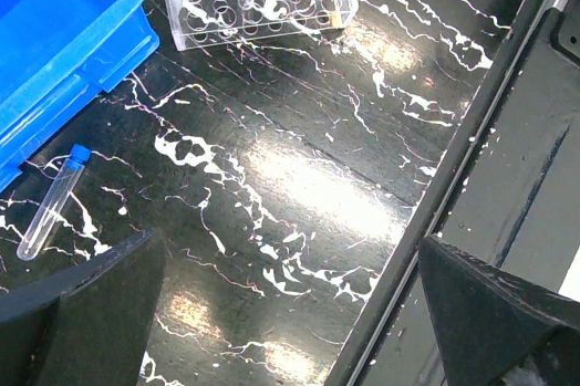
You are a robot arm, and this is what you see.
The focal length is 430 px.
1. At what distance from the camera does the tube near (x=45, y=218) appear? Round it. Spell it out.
Thirty centimetres.
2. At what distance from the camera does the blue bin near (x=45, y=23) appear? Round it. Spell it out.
Thirty centimetres.
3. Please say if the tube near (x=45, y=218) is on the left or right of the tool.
Left.
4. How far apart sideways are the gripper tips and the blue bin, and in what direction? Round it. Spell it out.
Left eighteen centimetres.
